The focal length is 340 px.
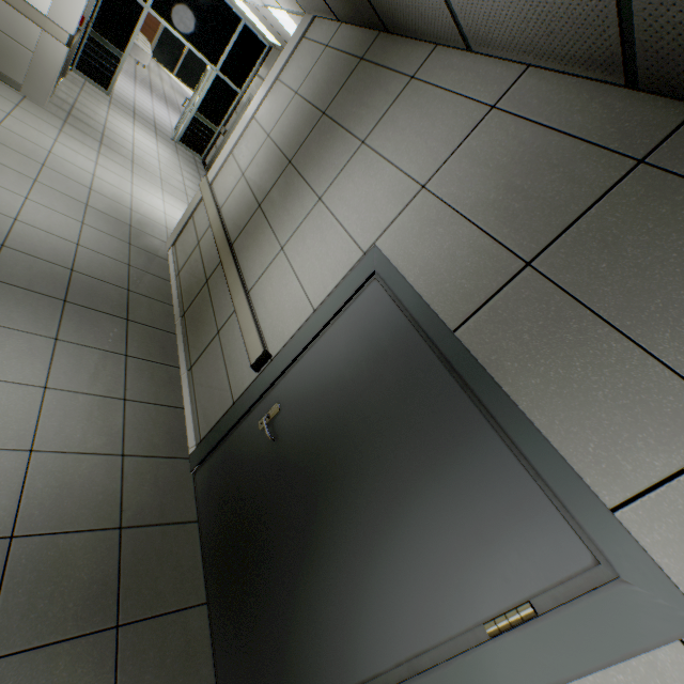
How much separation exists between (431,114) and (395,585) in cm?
245

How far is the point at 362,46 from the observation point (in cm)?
283

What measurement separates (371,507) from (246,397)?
1268mm

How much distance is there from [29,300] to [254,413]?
2.15 metres

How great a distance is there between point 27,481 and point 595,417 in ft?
9.18

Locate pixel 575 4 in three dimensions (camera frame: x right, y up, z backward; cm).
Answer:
(82, 118, -120)

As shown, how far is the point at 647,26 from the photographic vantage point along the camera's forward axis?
42.2 inches

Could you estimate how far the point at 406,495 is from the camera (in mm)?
1448

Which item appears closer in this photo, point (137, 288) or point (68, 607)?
point (68, 607)

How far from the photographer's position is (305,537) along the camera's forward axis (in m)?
1.75

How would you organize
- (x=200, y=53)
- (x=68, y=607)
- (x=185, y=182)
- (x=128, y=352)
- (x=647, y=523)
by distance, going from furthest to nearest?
(x=200, y=53) > (x=185, y=182) > (x=128, y=352) > (x=68, y=607) > (x=647, y=523)

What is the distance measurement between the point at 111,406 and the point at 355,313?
205 centimetres

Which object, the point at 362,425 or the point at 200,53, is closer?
the point at 362,425

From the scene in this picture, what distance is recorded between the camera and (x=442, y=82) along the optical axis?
205 cm

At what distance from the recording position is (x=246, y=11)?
690 centimetres

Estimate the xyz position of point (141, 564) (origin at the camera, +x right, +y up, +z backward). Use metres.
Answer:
(-1.19, -1.32, -2.03)

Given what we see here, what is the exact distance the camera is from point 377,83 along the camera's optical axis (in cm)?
252

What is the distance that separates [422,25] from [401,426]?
2.41 meters

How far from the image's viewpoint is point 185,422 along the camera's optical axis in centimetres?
296

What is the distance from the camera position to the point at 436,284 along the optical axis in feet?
5.48

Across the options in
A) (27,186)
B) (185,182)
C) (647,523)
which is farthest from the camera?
(185,182)

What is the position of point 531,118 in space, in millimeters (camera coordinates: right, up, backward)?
(879, 1037, -1584)

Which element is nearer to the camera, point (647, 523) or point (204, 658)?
point (647, 523)
